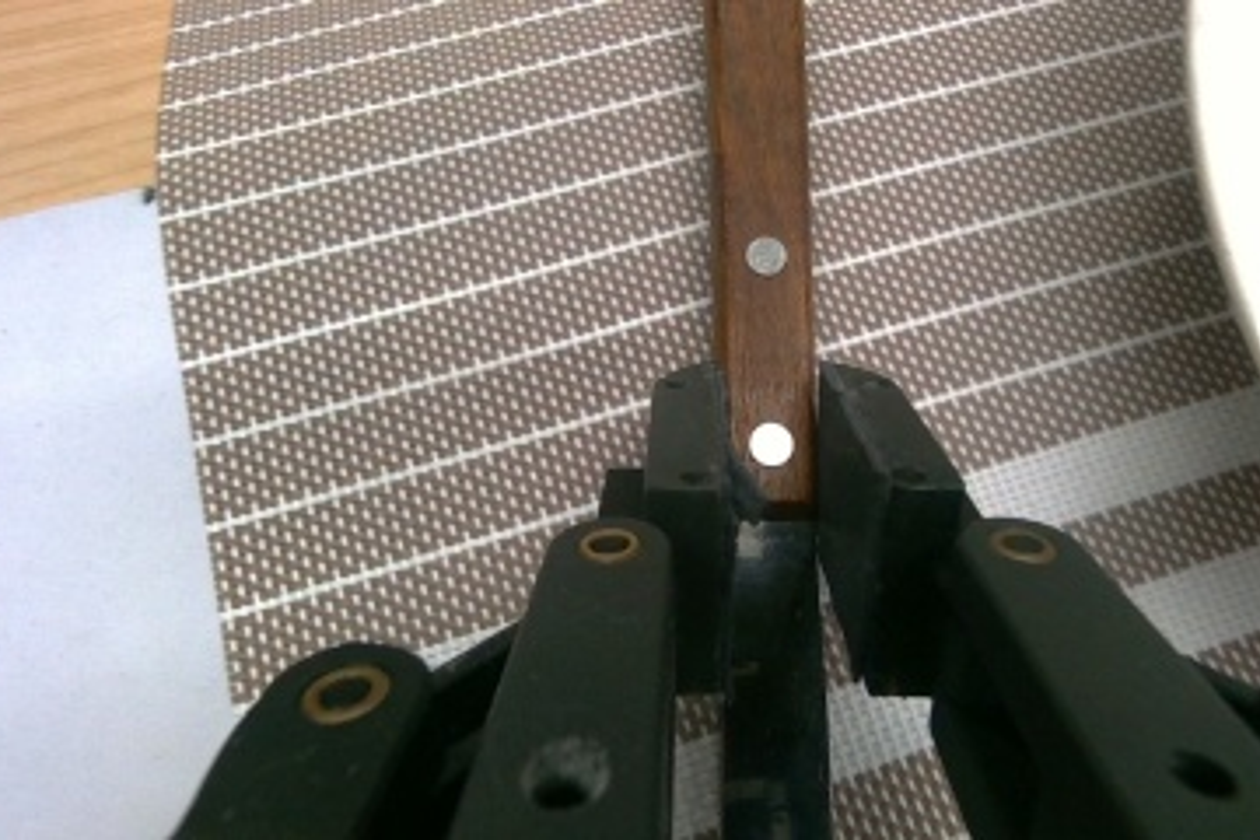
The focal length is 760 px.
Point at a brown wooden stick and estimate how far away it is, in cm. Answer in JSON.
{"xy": [757, 33], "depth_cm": 10.7}
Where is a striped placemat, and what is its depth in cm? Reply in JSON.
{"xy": [432, 190], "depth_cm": 12.4}
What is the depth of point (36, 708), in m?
0.10
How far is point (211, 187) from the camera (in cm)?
12.3
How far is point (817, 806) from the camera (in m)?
0.09
